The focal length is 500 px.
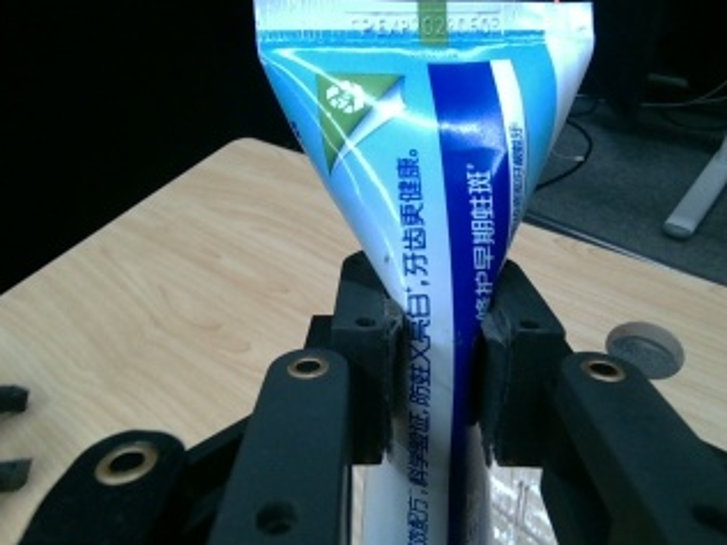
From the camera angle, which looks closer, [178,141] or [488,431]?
[488,431]

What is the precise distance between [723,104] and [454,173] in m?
1.921

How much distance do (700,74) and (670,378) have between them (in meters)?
1.677

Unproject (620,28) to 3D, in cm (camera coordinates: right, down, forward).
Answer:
(67.1, -63.7, 127.0)

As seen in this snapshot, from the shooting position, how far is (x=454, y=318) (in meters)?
0.084

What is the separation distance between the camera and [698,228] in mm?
1208

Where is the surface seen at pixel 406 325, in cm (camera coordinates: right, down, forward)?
(0.7, 0.9, 8.5)

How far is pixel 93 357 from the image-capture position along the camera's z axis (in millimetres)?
441

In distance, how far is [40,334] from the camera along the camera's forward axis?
477 mm

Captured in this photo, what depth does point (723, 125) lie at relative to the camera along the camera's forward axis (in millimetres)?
1480

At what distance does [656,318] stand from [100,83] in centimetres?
88.6

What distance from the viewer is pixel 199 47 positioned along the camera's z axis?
3.298 ft

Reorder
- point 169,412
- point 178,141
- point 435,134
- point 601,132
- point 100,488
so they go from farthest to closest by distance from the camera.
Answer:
point 601,132, point 178,141, point 169,412, point 435,134, point 100,488

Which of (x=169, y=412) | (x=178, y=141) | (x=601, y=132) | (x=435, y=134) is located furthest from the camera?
(x=601, y=132)

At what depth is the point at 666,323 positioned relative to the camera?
0.346m

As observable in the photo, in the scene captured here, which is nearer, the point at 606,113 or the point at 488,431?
the point at 488,431

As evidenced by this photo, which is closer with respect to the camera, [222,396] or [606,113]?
[222,396]

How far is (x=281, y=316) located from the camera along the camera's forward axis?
16.88 inches

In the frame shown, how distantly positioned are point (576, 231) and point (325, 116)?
1.339 meters

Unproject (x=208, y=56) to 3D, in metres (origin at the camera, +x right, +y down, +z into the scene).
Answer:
(-0.317, -0.443, 1.036)

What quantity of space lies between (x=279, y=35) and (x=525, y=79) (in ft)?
0.133

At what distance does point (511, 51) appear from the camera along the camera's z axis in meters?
0.080

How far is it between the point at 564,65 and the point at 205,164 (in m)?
0.617
